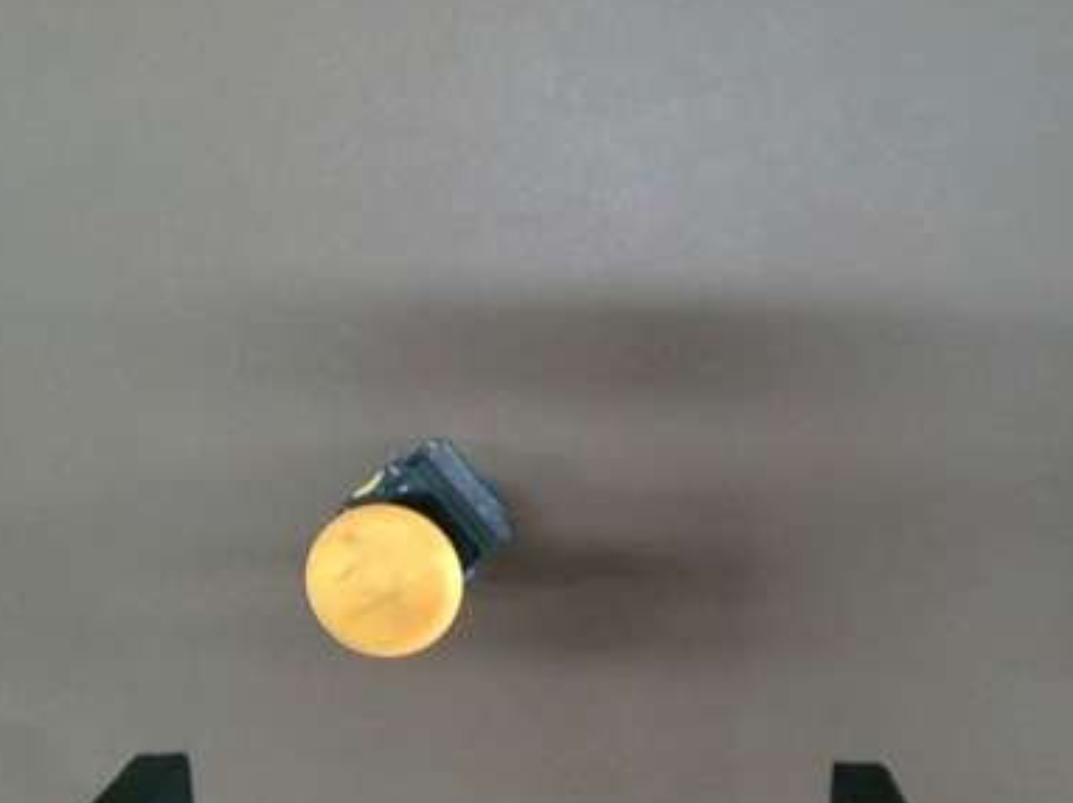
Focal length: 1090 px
Query: Edge to edge, how wide is the yellow cap at (383, 574) in cm? Number only.
Result: 3.8
Query: Can you tell how far the yellow cap at (383, 574) is from the camera in cm? Number only.
Result: 26.5
